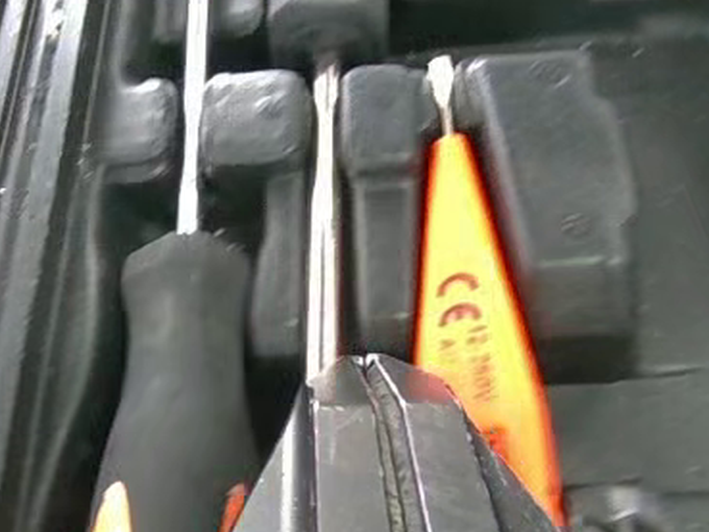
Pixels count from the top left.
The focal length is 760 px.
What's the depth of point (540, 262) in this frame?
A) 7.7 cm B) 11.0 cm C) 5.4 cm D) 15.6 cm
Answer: B
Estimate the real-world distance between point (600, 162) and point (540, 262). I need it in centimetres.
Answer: 2.0 cm
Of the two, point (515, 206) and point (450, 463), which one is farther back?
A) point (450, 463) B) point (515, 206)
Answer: B
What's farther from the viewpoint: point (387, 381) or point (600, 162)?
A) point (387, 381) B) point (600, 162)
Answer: B
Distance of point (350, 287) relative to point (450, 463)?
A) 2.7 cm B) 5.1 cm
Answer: B
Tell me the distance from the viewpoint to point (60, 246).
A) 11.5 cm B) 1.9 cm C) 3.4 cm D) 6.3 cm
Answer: A
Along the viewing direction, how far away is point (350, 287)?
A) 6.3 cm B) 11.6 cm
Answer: B
